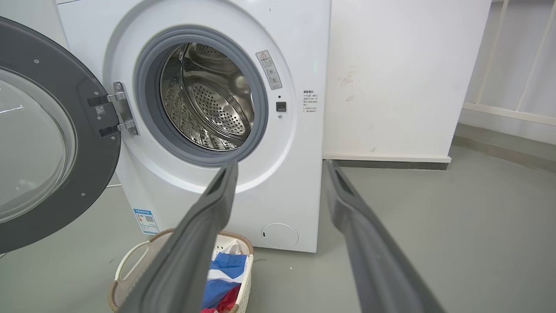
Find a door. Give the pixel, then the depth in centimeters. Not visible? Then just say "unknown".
(39, 144), 42.4 centimeters

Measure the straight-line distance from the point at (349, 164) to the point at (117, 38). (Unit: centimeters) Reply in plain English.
Roughly 106.9 centimeters in a straight line.

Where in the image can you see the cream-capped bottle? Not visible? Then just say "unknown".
unknown

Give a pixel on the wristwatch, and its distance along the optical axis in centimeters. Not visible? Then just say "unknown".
unknown

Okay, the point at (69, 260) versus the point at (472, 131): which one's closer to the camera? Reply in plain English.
I'd say the point at (69, 260).

